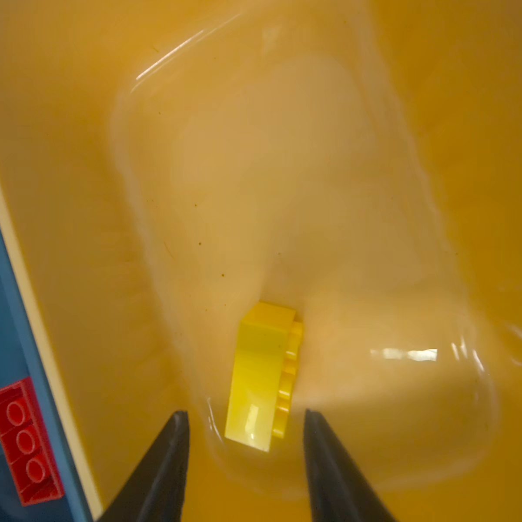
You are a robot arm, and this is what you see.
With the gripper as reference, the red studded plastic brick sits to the left.
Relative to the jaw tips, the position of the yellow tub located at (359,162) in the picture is higher.
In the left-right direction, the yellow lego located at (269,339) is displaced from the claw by 0.010 meters right.
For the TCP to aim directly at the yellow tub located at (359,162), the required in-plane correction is 0.052 meters right and 0.066 meters up.
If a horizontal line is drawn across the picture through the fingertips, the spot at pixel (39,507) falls below it.
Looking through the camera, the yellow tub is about 0.130 meters away.
